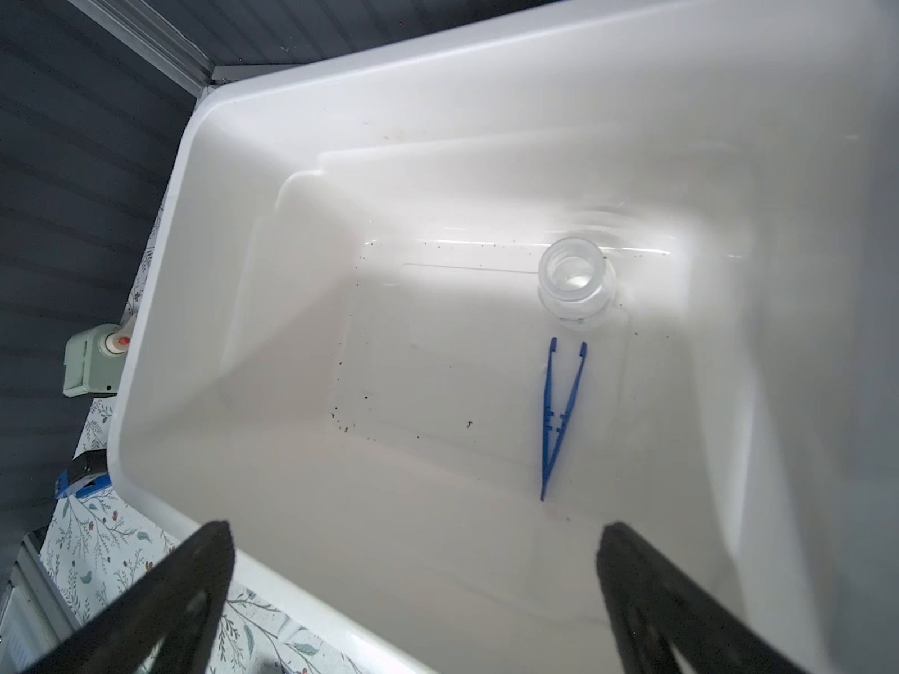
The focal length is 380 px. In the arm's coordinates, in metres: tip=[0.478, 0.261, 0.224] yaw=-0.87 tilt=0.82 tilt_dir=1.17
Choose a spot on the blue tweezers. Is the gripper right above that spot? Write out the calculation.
Blue tweezers: at (546, 461)
Spot straight below the gripper: (537, 467)
Error right in the picture: about 0.007 m
Error up in the picture: about 0.005 m
Picture right, in the arm's axes = (cos(yaw), sin(yaw)) = (cos(-0.87), sin(-0.87)) = (0.645, -0.764)
Picture up, in the arm's axes = (-sin(yaw), cos(yaw)) = (0.764, 0.645)
Move = error right * picture right + error up * picture up = 0.007 * (0.645, -0.764) + 0.005 * (0.764, 0.645) = (0.008, -0.002) m
Goal = tip + move = (0.478, 0.261) + (0.008, -0.002) = (0.486, 0.259) m
Distance to move = sqrt(0.008^2 + (-0.002)^2) = 0.008 m
Lined up (within 0.02 m)? 0.008 < 0.02, so yes
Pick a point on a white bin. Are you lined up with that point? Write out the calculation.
White bin: at (726, 136)
Spot straight below the gripper: (537, 467)
Error right in the picture: about 0.106 m
Error up in the picture: about 0.138 m
Picture right, in the arm's axes = (cos(yaw), sin(yaw)) = (cos(-0.87), sin(-0.87)) = (0.645, -0.764)
Picture up, in the arm's axes = (-sin(yaw), cos(yaw)) = (0.764, 0.645)
Move = error right * picture right + error up * picture up = 0.106 * (0.645, -0.764) + 0.138 * (0.764, 0.645) = (0.174, 0.008) m
Goal = tip + move = (0.478, 0.261) + (0.174, 0.008) = (0.652, 0.269) m
Distance to move = sqrt(0.174^2 + 0.008^2) = 0.174 m
Lined up (within 0.02 m)? 0.174 >= 0.02, so no
